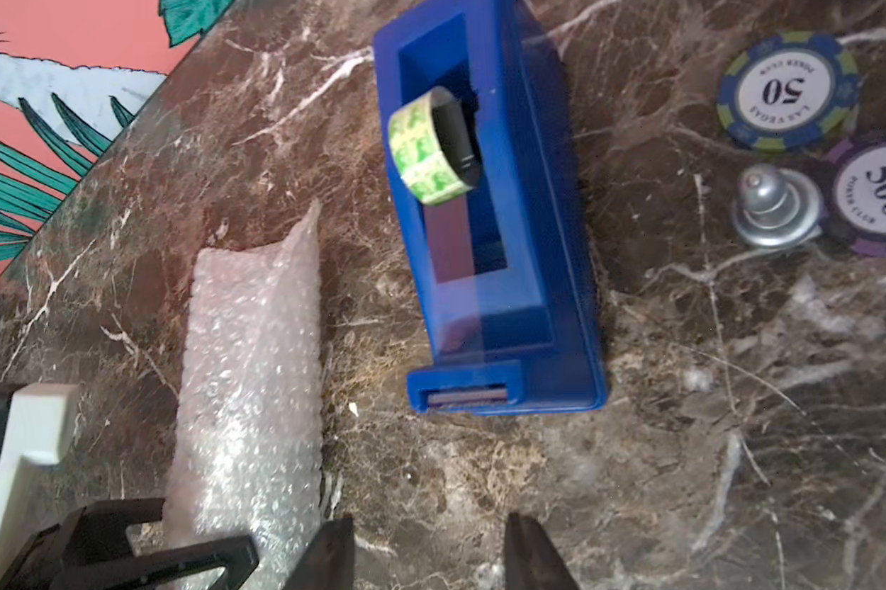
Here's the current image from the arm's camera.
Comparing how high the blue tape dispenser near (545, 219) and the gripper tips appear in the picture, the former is higher.
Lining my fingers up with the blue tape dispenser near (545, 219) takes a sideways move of 4.3 centimeters right.
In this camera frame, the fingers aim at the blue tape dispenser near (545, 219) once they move up.
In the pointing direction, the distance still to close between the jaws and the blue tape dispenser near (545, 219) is 9.7 centimeters.
